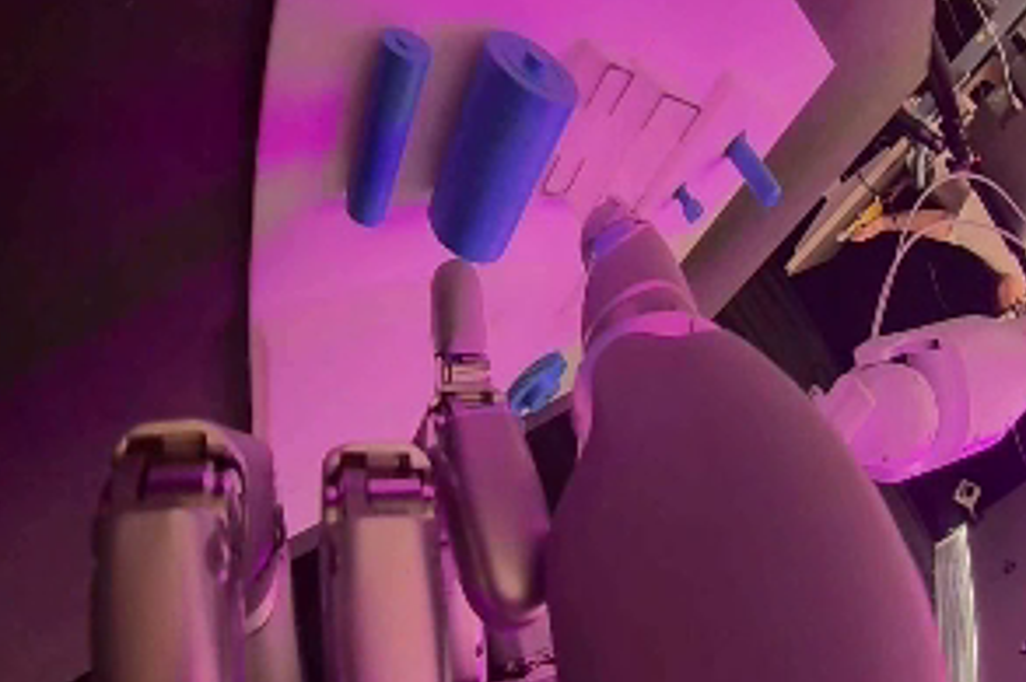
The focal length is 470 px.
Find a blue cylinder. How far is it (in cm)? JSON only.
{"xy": [520, 103], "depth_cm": 12.2}
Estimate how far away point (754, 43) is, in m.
0.222
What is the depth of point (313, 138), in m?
0.118
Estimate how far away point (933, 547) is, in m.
2.477
